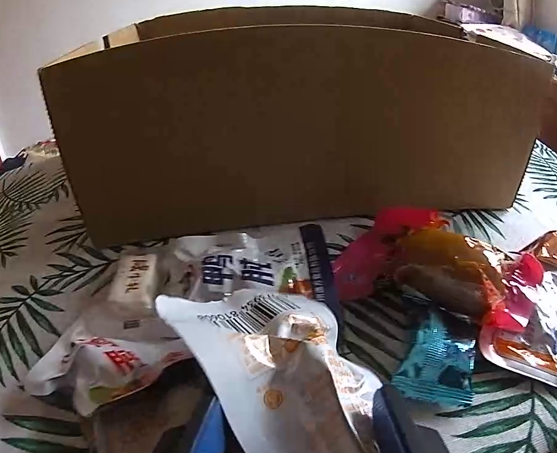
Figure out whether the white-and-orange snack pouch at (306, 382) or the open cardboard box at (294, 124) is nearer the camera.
The white-and-orange snack pouch.
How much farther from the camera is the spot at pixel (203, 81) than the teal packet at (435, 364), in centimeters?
3.9 centimetres.
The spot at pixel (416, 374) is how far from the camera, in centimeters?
13.3 centimetres.
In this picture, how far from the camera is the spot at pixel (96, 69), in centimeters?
15.7 centimetres.
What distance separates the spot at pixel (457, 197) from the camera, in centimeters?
23.9 centimetres.
